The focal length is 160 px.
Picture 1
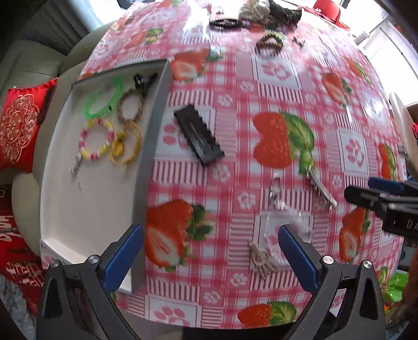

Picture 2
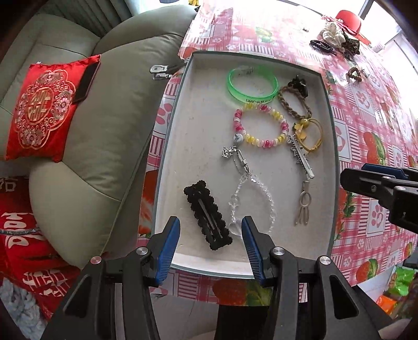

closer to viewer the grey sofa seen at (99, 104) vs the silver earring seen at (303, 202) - The silver earring
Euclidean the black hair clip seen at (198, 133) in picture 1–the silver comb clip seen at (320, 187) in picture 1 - 159 millimeters
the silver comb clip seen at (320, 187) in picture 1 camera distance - 162 millimeters
